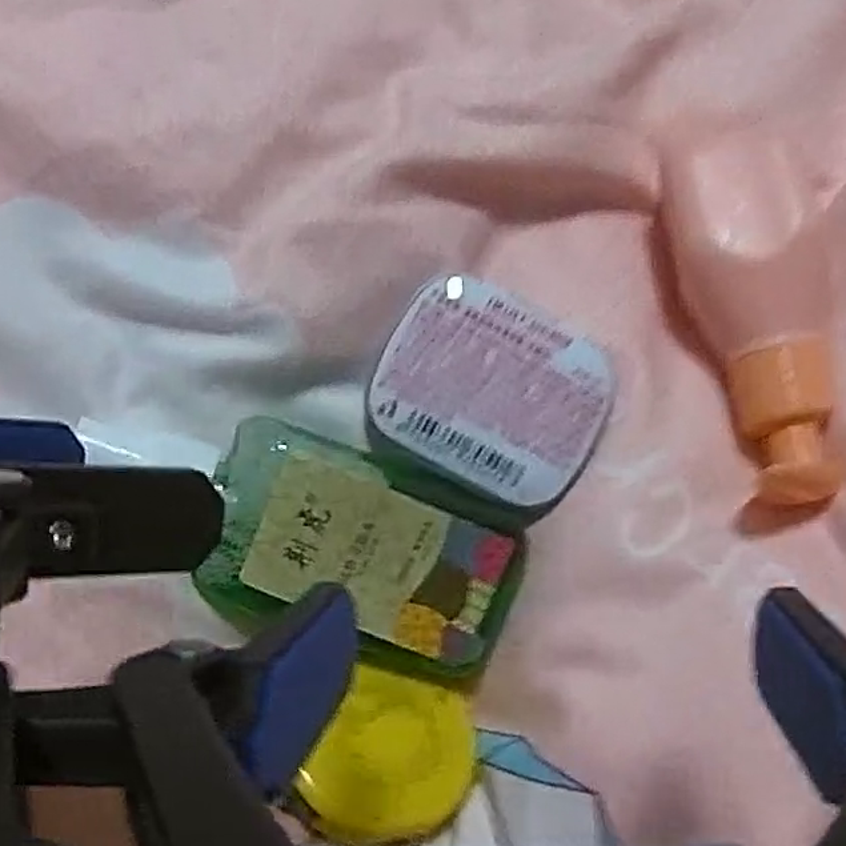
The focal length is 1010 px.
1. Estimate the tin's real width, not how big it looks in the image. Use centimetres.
6.0 cm
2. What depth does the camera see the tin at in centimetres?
25.4 cm
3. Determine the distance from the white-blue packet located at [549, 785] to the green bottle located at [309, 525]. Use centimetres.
9.0 cm
